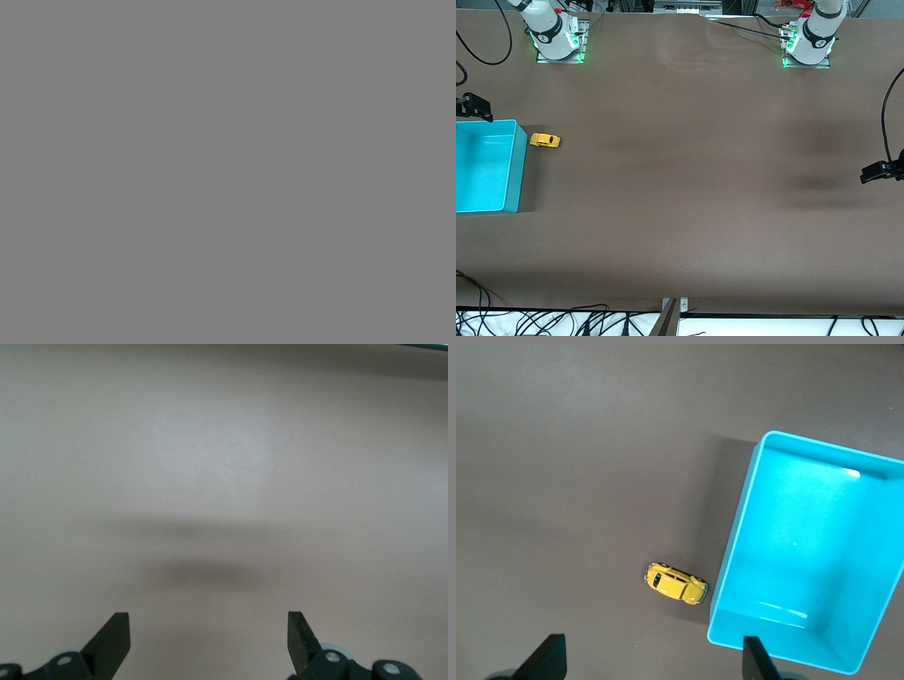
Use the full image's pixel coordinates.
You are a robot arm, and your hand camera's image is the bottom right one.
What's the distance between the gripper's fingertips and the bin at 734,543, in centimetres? 27.8 cm
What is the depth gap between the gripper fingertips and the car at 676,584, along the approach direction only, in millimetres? 348 mm
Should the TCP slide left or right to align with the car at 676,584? Right
